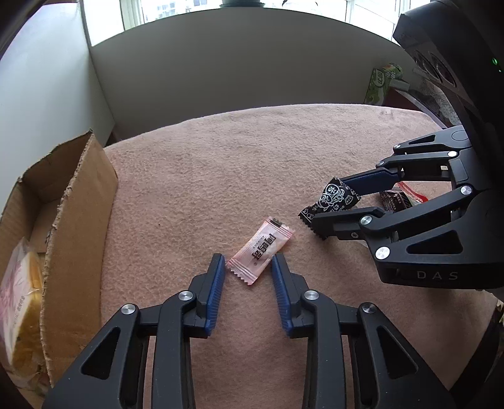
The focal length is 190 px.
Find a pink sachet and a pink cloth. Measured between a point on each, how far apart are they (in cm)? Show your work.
Pink sachet: pixel (254, 256), depth ≈ 12.2 cm
Pink cloth: pixel (200, 183), depth ≈ 16.1 cm
Gap in the image plane ≈ 6.9 cm
Depth gap = 16.1 − 12.2 = 3.9 cm
Total distance = √(gap in the image plane² + depth gap²) = √(6.9² + 3.9²) = 7.9 cm
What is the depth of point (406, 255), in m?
0.056
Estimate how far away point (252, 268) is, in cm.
11.8
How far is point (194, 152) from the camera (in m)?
0.186
